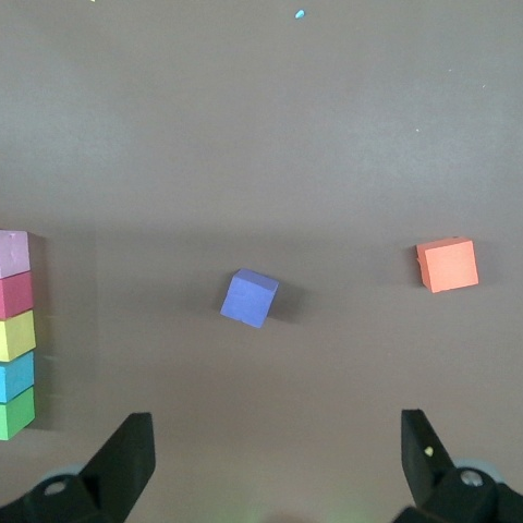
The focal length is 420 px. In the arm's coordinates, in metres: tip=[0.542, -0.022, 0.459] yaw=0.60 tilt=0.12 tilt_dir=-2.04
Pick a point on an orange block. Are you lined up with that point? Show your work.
Orange block: at (448, 260)
Spot straight below the gripper: (328, 249)
Error right in the picture: about 0.159 m
Error up in the picture: about -0.006 m
Picture right, in the arm's axes = (cos(yaw), sin(yaw)) = (cos(0.60), sin(0.60)) = (0.825, 0.565)
Picture up, in the arm's axes = (-sin(yaw), cos(yaw)) = (-0.565, 0.825)
Move = error right * picture right + error up * picture up = 0.159 * (0.825, 0.565) + (-0.006) * (-0.565, 0.825) = (0.135, 0.085) m
New position = tip + move = (0.542, -0.022) + (0.135, 0.085) = (0.677, 0.063) m
Distance to move = sqrt(0.135^2 + 0.085^2) = 0.160 m
Lined up (within 0.02 m)? 0.160 >= 0.02, so no
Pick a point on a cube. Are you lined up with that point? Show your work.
Cube: at (252, 289)
Spot straight below the gripper: (328, 249)
Error right in the picture: about -0.102 m
Error up in the picture: about -0.046 m
Picture right, in the arm's axes = (cos(yaw), sin(yaw)) = (cos(0.60), sin(0.60)) = (0.825, 0.565)
Picture up, in the arm's axes = (-sin(yaw), cos(yaw)) = (-0.565, 0.825)
Move = error right * picture right + error up * picture up = -0.102 * (0.825, 0.565) + (-0.046) * (-0.565, 0.825) = (-0.058, -0.096) m
New position = tip + move = (0.542, -0.022) + (-0.058, -0.096) = (0.484, -0.118) m
Distance to move = sqrt((-0.058)^2 + (-0.096)^2) = 0.112 m
Lined up (within 0.02 m)? 0.112 >= 0.02, so no
